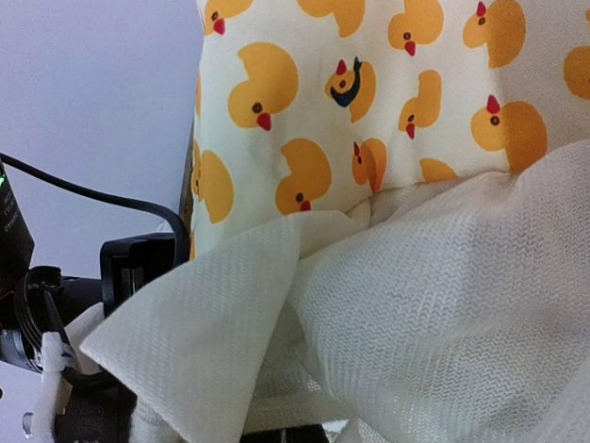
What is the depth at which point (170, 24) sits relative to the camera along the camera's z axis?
0.466 metres

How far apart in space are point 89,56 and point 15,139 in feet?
0.574

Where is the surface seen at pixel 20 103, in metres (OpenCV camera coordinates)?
(-0.413, -0.179, 0.342)

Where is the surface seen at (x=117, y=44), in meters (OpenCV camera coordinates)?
(-0.289, -0.289, 0.420)

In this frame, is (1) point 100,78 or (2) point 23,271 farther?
(1) point 100,78

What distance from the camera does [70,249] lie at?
414 mm

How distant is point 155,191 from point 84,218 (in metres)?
0.125

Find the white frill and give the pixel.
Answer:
(417, 305)

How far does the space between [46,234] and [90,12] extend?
36.6 centimetres

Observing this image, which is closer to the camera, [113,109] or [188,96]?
[113,109]

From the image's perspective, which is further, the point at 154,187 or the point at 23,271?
the point at 154,187

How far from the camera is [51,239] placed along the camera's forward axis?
395 millimetres

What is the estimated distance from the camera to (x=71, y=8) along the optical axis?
0.360 m

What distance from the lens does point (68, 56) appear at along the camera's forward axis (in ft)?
1.233

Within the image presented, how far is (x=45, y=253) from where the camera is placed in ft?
1.279

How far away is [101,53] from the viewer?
407 mm

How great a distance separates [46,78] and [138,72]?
0.154 meters

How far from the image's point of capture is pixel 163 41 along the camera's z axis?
1.523 ft
